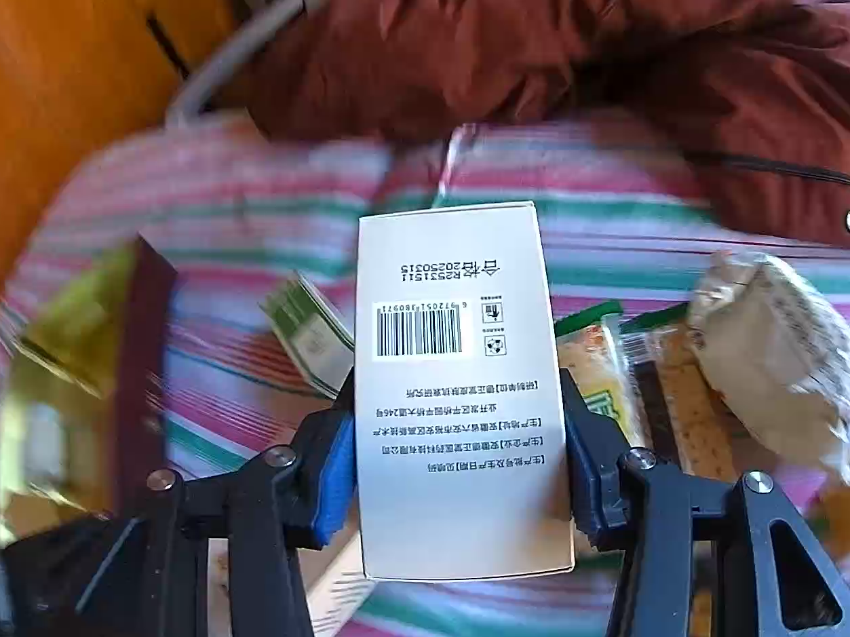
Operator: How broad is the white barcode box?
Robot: 49mm
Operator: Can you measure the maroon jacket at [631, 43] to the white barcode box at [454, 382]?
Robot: 245mm
